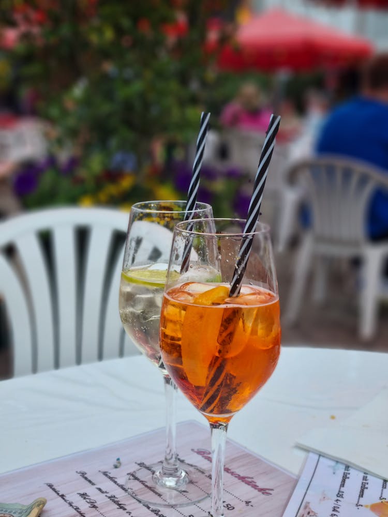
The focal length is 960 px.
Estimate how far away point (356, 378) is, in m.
0.847
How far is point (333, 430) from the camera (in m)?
0.737
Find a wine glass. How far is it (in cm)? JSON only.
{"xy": [146, 339], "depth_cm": 70.3}
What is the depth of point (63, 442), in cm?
72.9
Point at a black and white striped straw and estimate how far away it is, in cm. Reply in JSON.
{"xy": [255, 205], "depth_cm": 61.1}
